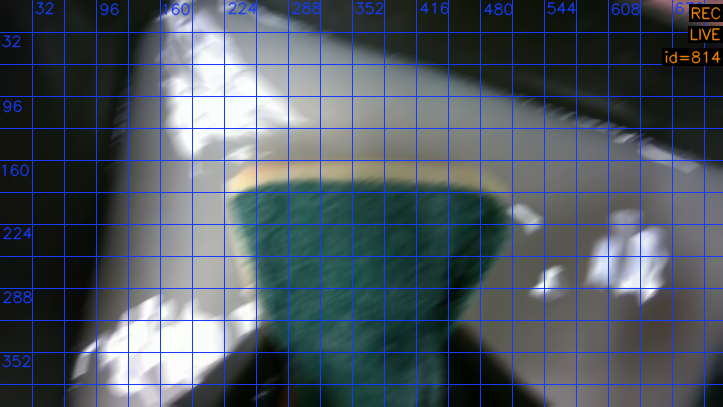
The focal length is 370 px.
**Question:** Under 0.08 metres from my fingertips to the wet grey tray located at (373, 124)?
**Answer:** yes

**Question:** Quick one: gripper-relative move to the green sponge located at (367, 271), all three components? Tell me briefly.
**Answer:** Approximately 0.002 metres right, 0.029 metres up and 0.012 metres back.

